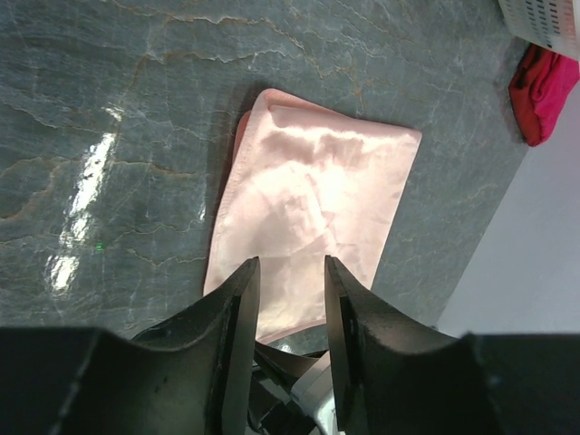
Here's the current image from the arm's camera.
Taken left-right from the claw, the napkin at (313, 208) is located 1.9 cm right.
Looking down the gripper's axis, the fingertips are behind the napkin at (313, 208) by 13.8 cm.
